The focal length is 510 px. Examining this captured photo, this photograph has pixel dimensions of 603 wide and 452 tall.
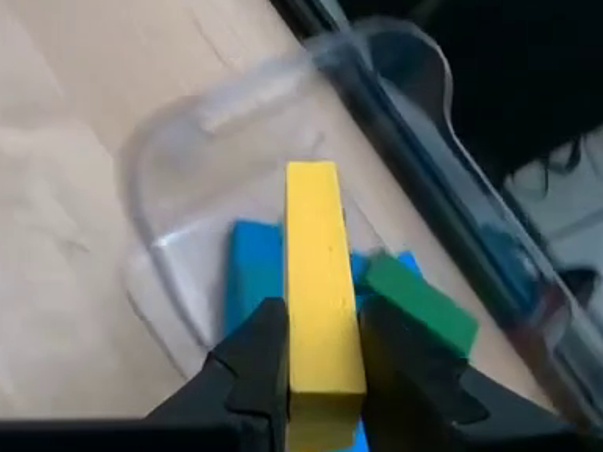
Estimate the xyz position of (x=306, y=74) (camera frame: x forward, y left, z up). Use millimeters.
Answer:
(345, -3, 102)

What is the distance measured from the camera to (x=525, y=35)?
1231 mm

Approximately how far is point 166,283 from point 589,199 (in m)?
2.03

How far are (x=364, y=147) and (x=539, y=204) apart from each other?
1.65 meters

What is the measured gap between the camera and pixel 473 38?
1.30 meters

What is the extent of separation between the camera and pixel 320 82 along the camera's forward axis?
348mm

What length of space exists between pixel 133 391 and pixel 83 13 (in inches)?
8.39

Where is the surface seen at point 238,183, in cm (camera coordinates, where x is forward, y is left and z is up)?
(29.4, 3.6, 2.4)

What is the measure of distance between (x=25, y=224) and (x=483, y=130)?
1431 mm

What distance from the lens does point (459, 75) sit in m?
1.39

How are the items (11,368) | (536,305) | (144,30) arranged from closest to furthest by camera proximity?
(11,368) < (144,30) < (536,305)

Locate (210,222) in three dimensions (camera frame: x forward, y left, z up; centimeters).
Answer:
(27.7, 5.0, 0.2)

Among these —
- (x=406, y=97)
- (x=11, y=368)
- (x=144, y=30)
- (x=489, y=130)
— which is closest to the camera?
(x=11, y=368)

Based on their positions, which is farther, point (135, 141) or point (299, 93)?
point (299, 93)

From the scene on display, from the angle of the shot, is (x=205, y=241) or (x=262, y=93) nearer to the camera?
(x=205, y=241)

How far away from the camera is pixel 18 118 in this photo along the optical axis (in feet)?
0.83

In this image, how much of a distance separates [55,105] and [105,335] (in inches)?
4.89

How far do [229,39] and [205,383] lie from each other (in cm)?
29.8

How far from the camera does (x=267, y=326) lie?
0.09 metres

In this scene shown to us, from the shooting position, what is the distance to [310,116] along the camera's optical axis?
334 mm

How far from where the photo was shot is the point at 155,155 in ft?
0.91

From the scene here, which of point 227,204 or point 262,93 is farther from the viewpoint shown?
point 262,93

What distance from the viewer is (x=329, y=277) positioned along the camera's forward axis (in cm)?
10.5
